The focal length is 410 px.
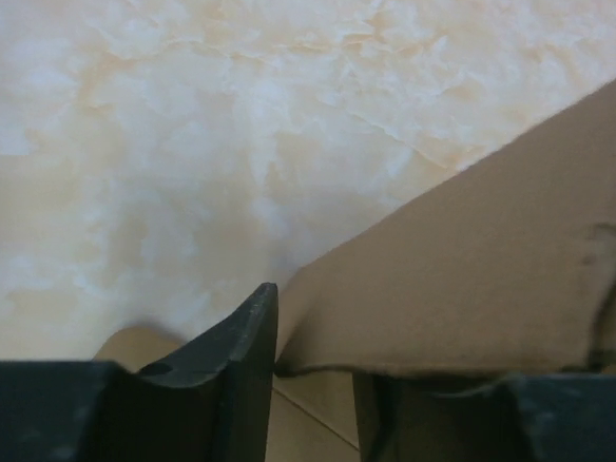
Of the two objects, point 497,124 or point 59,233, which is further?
point 497,124

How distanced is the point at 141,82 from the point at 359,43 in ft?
0.439

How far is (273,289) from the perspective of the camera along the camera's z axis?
137 mm

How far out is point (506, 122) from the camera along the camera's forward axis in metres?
0.285

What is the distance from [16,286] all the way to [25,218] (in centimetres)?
3.1

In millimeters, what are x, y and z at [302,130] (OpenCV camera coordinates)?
(-3, -57, 236)

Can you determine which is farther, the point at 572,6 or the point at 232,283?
the point at 572,6

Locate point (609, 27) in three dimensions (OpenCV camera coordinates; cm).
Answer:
(25.0, -16.8, 34.1)

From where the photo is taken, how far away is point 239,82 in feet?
0.757

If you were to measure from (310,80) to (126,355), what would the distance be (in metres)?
0.178

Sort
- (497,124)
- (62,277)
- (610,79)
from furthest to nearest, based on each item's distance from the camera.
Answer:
1. (610,79)
2. (497,124)
3. (62,277)

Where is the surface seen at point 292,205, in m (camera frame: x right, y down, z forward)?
(-0.008, -0.014, 0.225)

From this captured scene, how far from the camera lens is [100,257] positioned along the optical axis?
0.628 ft

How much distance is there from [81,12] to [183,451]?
242 mm

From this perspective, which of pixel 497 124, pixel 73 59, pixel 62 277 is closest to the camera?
pixel 62 277

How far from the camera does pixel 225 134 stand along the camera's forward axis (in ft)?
0.729

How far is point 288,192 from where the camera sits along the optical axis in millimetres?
226

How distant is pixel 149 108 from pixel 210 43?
0.052 m

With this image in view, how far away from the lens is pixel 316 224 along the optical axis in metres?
0.227

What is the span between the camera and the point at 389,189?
246 mm

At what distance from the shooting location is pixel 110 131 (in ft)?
0.671

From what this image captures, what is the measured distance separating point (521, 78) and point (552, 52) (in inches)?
1.73

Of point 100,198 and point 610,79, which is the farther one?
point 610,79
